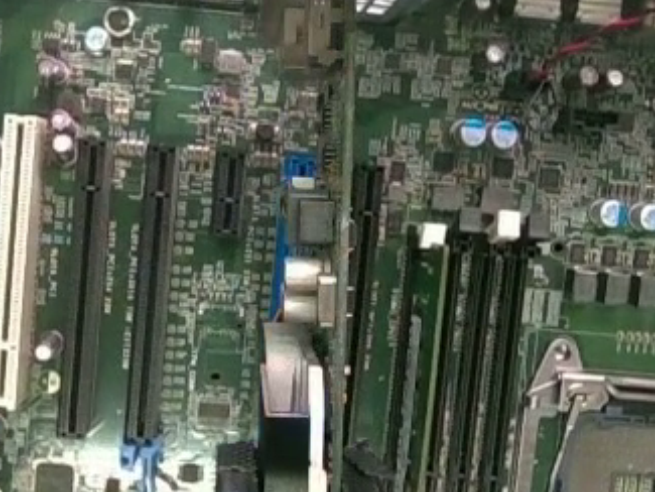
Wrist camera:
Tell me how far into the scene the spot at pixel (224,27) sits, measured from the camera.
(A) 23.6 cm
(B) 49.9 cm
(A) 23.6 cm
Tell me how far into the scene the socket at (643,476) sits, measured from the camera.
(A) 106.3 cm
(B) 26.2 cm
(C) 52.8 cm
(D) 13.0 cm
(B) 26.2 cm
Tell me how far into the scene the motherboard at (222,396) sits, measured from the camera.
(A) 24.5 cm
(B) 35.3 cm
(A) 24.5 cm
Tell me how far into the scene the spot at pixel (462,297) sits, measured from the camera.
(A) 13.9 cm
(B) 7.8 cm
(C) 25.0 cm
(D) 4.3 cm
(C) 25.0 cm
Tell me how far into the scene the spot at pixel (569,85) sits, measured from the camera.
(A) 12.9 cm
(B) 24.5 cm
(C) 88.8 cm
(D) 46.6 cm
(B) 24.5 cm
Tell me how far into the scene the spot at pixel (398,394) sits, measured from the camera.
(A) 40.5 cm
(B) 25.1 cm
(B) 25.1 cm
